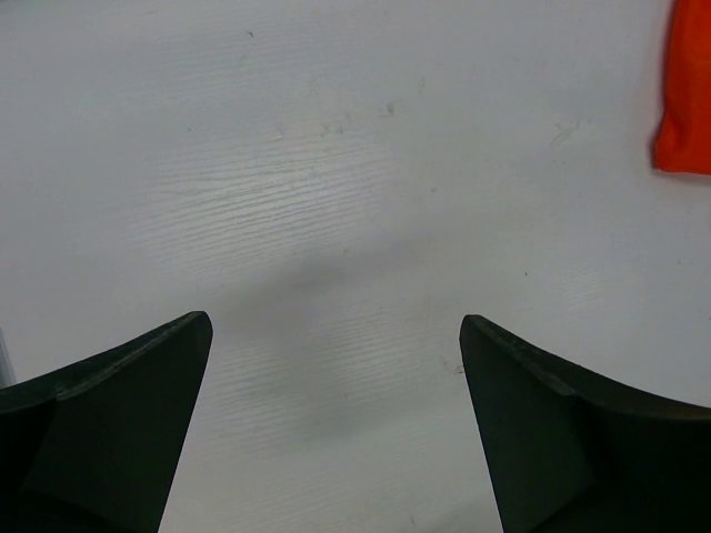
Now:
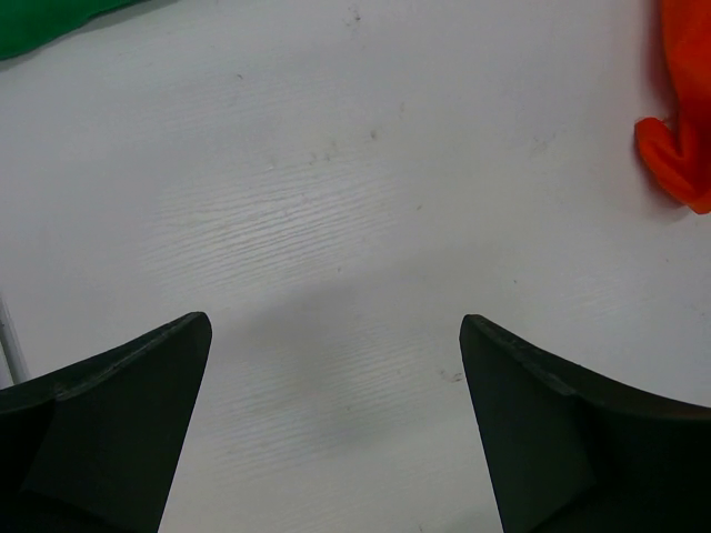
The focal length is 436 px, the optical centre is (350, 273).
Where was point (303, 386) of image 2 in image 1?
[301, 371]
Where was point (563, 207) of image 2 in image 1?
[580, 200]
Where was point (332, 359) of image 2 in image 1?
[333, 344]
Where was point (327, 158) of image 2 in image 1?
[339, 131]
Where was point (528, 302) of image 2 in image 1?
[536, 296]
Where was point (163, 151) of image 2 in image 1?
[163, 110]
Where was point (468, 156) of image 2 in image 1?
[487, 139]
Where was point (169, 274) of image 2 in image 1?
[163, 245]
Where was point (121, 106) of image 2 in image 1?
[118, 56]
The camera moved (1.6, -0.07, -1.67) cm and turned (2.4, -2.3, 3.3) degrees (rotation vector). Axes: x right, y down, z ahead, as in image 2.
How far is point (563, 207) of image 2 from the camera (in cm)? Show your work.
Match in image 1: (580, 200)
Lens distortion: small
With the camera's turn undone = (580, 200) rotated by (-2.4, 2.3, -3.3) degrees = (597, 203)
Parallax in x = 597 − 563 = 34 px
Pixels from centre = 597 − 350 = 247 px
Depth = (focal length × move right − pixels from centre × move ahead) / parallax = (436 × 1.6 − 247 × (-1.67)) / 34 = (697.6 − (-412.49)) / 34 = 1110.09 / 34 = 32.6 cm
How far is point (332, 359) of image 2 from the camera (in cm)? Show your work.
Match in image 1: (333, 344)
Lens distortion: small
With the camera's turn undone = (333, 344) rotated by (-2.4, 2.3, -3.3) degrees = (355, 363)
Parallax in x = 355 − 332 = 23 px
Pixels from centre = 355 − 350 = 5 px
Depth = (focal length × move right − pixels from centre × move ahead) / parallax = (436 × 1.6 − 5 × (-1.67)) / 23 = (697.6 − (-8.35)) / 23 = 705.95 / 23 = 30.7 cm
